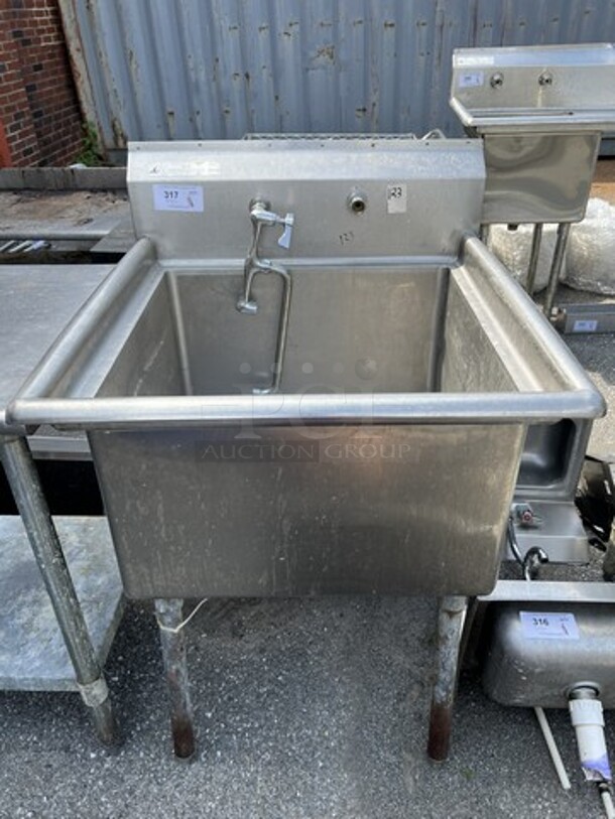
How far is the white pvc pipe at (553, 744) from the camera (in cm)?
129.4
